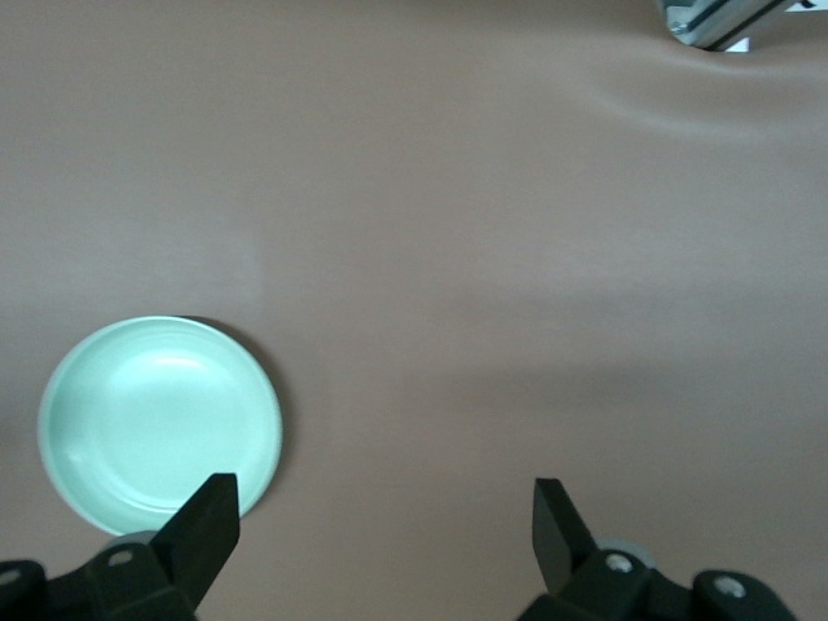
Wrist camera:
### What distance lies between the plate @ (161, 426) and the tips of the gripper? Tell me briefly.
361 mm in a straight line.

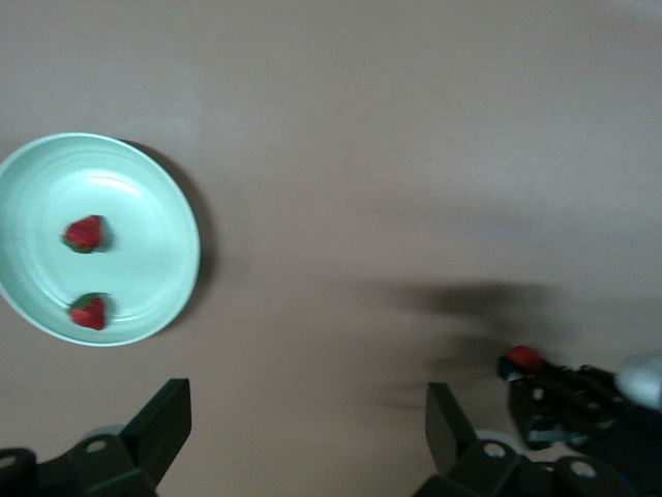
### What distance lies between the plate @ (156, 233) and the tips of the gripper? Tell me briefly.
281 mm in a straight line.

